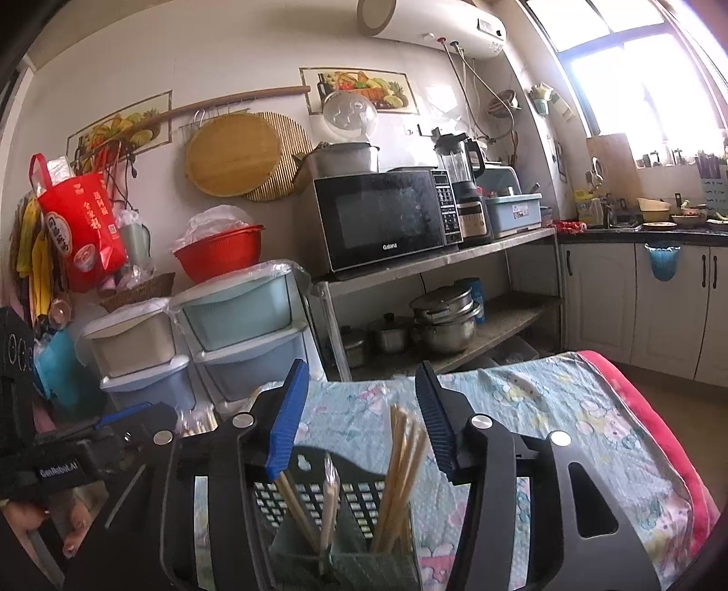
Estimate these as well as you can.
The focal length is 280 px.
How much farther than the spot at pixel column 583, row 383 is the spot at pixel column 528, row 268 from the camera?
About 38.5 inches
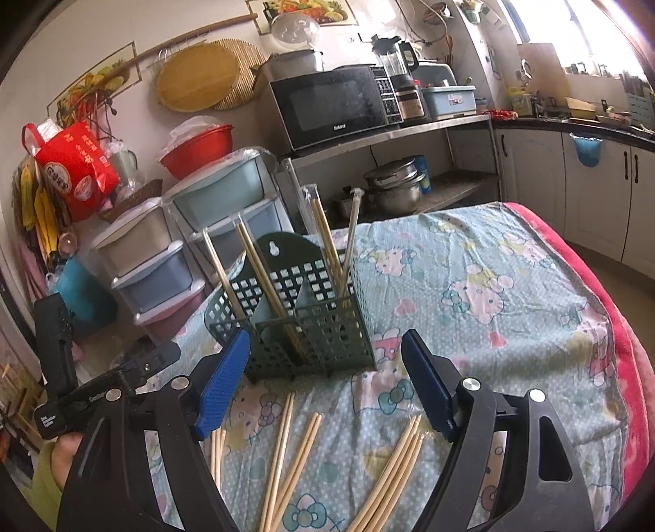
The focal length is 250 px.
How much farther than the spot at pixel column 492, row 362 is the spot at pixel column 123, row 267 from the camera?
About 18.8 inches
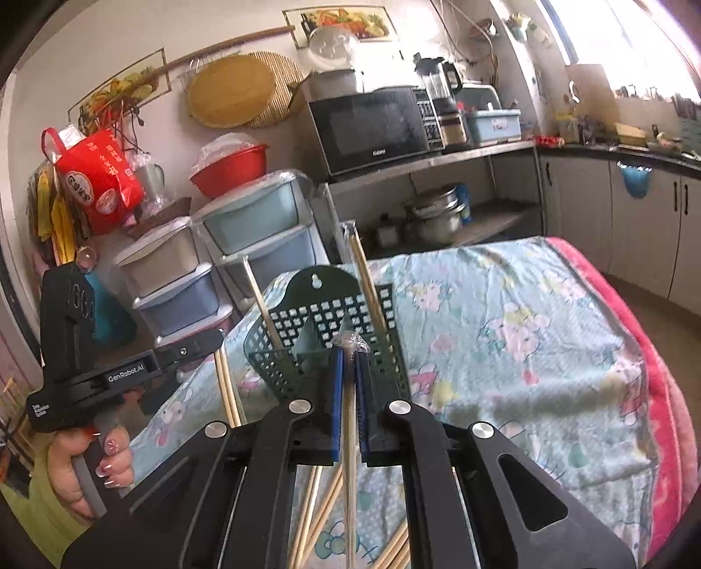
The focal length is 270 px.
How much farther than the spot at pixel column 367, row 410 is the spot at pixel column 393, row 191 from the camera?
About 45.4 inches
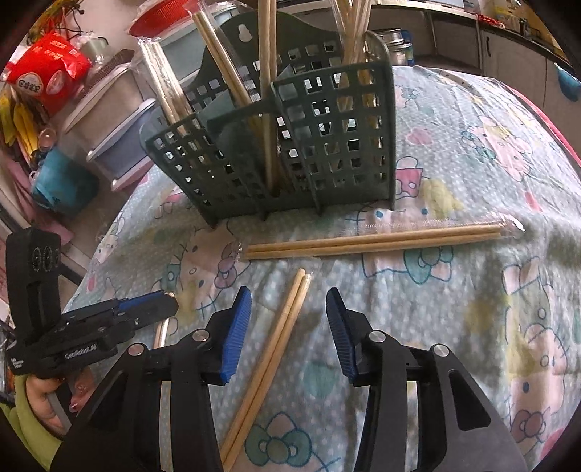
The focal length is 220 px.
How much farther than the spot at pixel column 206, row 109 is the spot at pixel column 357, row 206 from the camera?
About 1.7 inches
